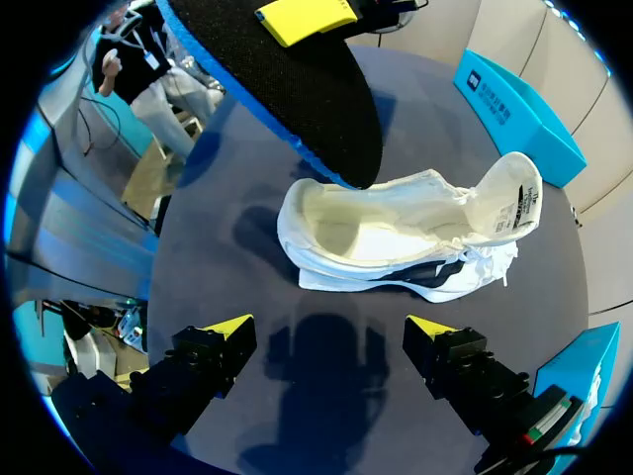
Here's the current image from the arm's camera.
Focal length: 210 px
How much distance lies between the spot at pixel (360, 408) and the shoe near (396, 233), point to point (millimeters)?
around 210 millimeters
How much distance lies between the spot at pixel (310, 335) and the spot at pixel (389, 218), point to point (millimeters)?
around 153 millimeters
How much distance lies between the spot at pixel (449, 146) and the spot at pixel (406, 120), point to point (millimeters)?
around 97 millimeters
